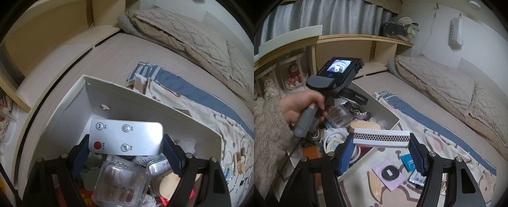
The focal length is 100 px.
Seen from the camera, the flat white remote control at [126, 138] lies at a depth of 101 mm.
The distance from the camera to the spot at pixel [65, 108] comes out to 105 mm.
In the depth comparison of the open white storage box at [152, 110] and the spot at pixel [78, 126], the closer one is the open white storage box at [152, 110].
